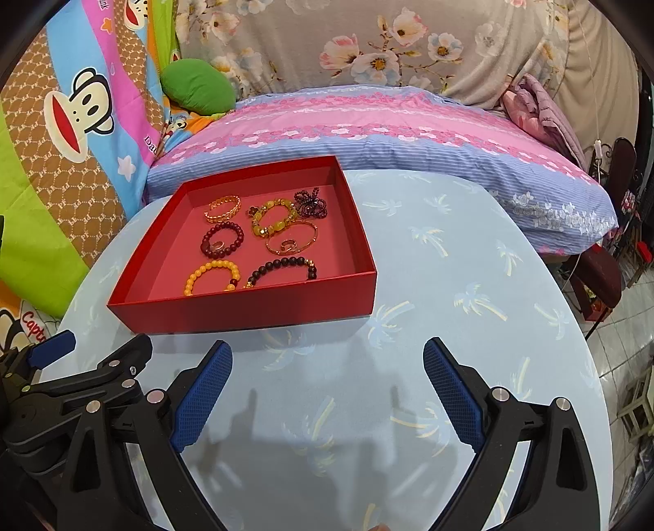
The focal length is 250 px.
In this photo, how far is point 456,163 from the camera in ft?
1.305

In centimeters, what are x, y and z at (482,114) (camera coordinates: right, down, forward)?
(64.4, -67.3, 75.4)

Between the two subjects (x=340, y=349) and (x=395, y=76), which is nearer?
(x=340, y=349)

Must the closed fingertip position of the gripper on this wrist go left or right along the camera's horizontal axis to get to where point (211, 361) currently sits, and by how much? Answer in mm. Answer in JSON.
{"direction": "left", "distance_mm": 46}

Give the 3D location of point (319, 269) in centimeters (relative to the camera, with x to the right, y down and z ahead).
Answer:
(-0.9, -0.5, 24.4)

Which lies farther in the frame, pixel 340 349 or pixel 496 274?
pixel 496 274

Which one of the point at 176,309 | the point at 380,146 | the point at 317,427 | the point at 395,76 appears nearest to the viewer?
the point at 317,427

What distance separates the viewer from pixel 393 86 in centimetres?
90.4

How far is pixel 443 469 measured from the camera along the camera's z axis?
11.5 centimetres

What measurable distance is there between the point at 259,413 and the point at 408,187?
341 millimetres

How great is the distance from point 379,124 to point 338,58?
2.197ft

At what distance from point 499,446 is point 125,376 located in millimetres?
152

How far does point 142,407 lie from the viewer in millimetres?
55

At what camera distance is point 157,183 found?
0.447 m

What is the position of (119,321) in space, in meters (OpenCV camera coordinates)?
(-0.239, 0.053, 0.212)

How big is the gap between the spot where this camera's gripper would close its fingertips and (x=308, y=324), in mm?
76

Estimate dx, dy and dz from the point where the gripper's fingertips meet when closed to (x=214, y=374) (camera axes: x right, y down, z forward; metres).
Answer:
(-0.046, 0.003, -0.042)

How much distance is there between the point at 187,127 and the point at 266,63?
558 mm

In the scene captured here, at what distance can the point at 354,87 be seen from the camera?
2.921ft

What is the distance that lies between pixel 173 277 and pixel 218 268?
2.32 inches

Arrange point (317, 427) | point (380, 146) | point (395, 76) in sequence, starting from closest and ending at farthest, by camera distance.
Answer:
point (317, 427)
point (380, 146)
point (395, 76)

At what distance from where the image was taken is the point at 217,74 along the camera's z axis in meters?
0.698

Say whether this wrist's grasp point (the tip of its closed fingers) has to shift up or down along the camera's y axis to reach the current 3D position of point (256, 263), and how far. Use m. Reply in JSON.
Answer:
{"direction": "up", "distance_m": 0.049}

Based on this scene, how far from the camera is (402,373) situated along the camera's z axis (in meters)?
0.168

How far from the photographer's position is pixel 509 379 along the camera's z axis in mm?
149

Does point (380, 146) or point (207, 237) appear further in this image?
point (380, 146)

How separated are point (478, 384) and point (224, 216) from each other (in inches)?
13.20
